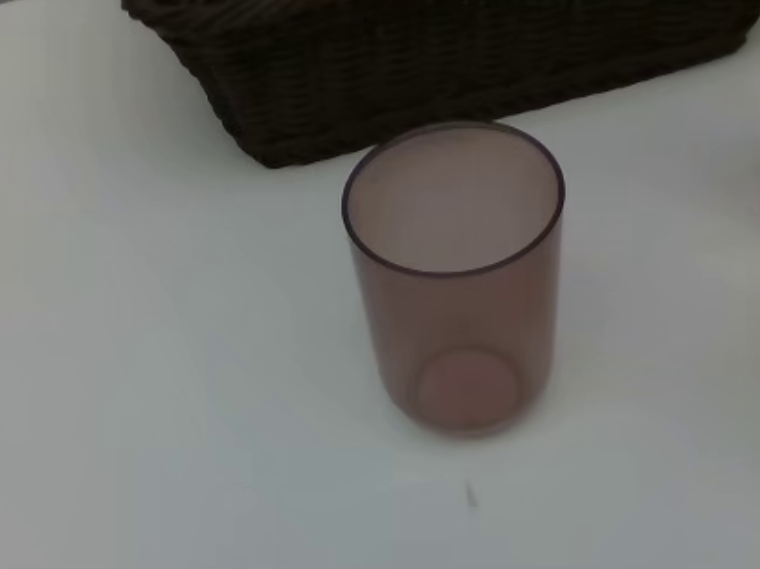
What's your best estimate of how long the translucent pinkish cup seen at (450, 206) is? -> 10.6 cm
